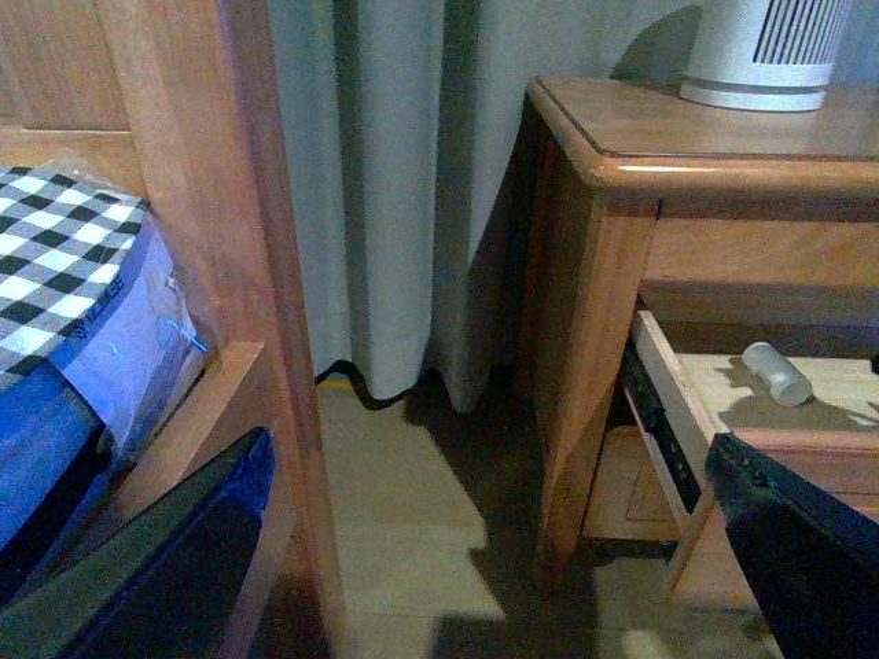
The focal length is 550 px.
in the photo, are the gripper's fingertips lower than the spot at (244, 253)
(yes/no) yes
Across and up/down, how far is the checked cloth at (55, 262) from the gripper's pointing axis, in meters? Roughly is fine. 0.18m left / 0.02m down
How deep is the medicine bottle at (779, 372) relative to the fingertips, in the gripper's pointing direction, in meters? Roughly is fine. around 0.25m
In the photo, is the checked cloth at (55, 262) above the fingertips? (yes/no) yes
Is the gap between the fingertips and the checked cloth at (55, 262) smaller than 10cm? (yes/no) no
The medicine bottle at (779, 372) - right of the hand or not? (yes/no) yes
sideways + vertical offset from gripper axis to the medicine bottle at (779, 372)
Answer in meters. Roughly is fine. 0.24m right / 0.15m down
